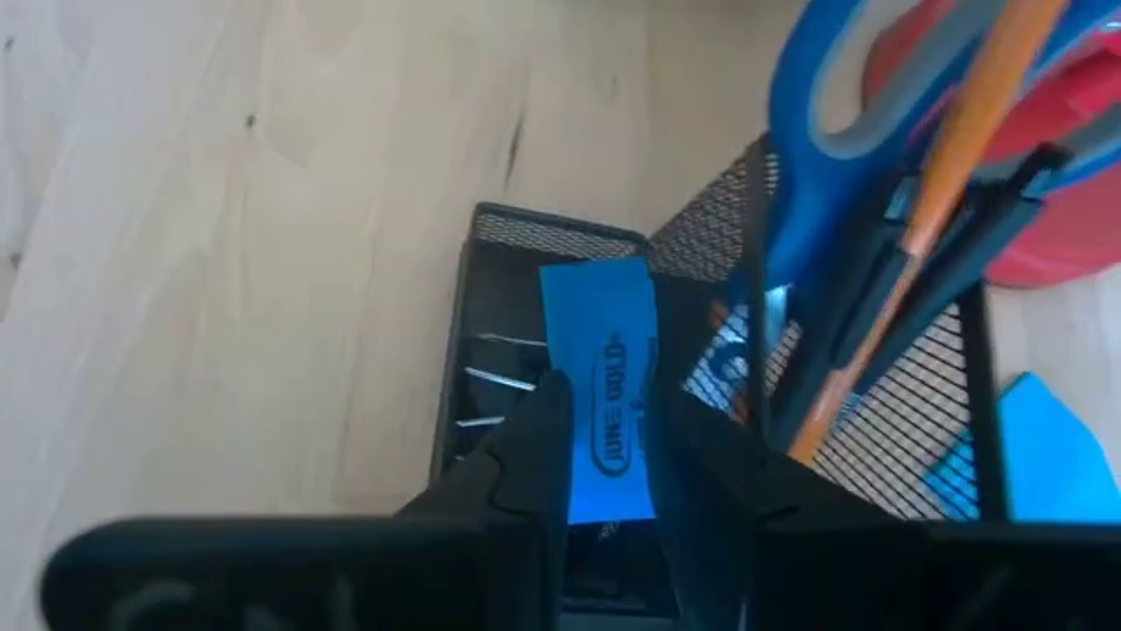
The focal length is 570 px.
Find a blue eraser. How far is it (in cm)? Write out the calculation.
Position in the image: (601, 316)
Endpoints: (594, 261), (621, 519)
Size in pixels = sqrt((621 - 594)^2 + (519 - 261)^2) = 259 px
Actual size ≈ 5.0 cm
Depth = focal length * actual size / size in pixels = 570 * 5.0 / 259 = 11.0 cm
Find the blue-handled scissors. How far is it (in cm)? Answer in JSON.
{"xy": [834, 165], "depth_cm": 11.1}
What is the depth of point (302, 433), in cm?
17.3
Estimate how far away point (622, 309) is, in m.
0.106
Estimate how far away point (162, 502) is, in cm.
16.0
